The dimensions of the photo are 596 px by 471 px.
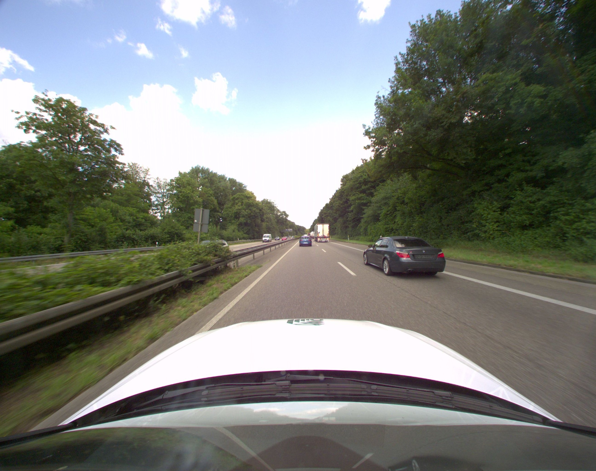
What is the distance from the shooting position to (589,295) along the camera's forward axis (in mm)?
5200

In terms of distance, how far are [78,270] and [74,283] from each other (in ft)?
2.30

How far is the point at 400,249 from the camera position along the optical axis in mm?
7432

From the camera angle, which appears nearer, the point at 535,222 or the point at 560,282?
the point at 560,282

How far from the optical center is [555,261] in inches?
360

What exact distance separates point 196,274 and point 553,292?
30.9ft

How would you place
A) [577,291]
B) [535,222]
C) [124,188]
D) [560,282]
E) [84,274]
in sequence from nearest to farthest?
[84,274] < [577,291] < [560,282] < [535,222] < [124,188]

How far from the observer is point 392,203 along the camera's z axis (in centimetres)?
2964

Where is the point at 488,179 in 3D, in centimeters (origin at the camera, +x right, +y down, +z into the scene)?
(1275, -372, 1524)

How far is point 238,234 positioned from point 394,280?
5860 centimetres

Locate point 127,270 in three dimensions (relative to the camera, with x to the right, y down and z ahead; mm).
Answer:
(-3135, 648, 4010)

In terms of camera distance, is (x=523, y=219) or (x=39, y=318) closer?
(x=39, y=318)

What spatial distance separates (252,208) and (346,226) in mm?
29977

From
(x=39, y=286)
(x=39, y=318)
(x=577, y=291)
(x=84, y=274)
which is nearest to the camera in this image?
(x=39, y=318)

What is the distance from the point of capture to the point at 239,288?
656cm

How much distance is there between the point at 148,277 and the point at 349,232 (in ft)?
177

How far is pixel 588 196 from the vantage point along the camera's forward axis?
411 inches

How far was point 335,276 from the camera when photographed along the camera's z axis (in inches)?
324

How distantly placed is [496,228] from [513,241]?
196 centimetres

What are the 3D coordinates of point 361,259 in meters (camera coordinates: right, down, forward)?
(3.56, 1.51, 13.40)

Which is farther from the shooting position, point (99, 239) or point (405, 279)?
point (99, 239)

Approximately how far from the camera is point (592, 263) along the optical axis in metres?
8.30

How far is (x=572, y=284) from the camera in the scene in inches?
247
